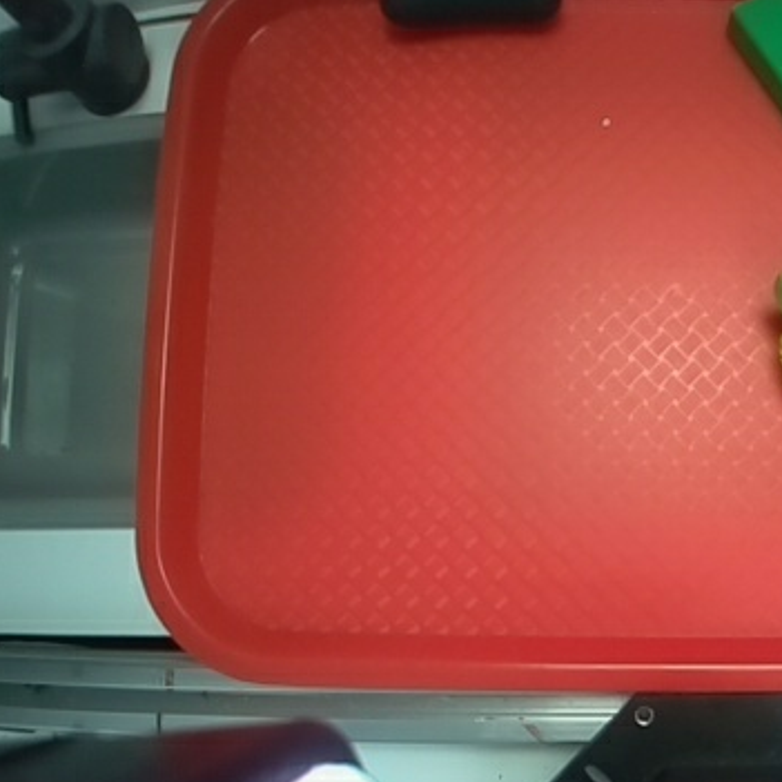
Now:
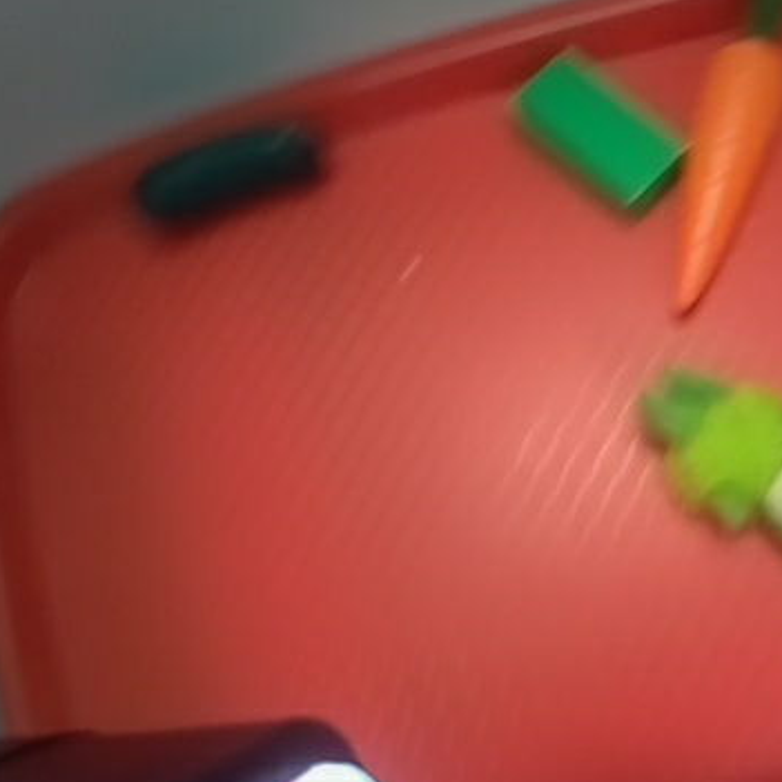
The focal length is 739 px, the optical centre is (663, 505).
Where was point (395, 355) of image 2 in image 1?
[573, 188]
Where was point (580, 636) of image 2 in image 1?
[661, 468]
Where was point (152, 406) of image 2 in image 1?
[350, 168]
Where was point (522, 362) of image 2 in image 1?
[679, 227]
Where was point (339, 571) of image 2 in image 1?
[474, 353]
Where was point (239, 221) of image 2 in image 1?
[470, 37]
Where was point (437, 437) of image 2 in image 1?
[589, 267]
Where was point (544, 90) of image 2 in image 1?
[765, 7]
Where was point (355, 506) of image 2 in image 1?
[503, 303]
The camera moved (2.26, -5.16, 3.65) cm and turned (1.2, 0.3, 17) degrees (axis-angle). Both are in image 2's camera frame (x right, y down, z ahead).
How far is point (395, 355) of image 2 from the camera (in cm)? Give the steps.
Match in image 1: (573, 188)
Lens distortion: small
Corrected for the turn = (573, 188) rotated by (-1.2, -0.3, -17) degrees = (484, 246)
Shift in y = 246 − 355 = -109 px
Pixels from centre = 246 − 505 = -259 px
Depth = (focal length × move down − pixels from centre × move ahead) / shift = (739 × (-5.16) − (-259) × 3.65) / (-109) = (-3813.24 − (-945.35)) / (-109) = -2867.89 / (-109) = 26.3 cm
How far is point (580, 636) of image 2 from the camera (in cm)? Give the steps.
Match in image 1: (661, 468)
Lens distortion: small
Corrected for the turn = (661, 468) rotated by (-1.2, -0.3, -17) degrees = (649, 486)
Shift in y = 486 − 636 = -150 px
Pixels from centre = 486 − 505 = -19 px
Depth = (focal length × move down − pixels from centre × move ahead) / shift = (739 × (-5.16) − (-19) × 3.65) / (-150) = (-3813.24 − (-69.35)) / (-150) = -3743.89 / (-150) = 25.0 cm
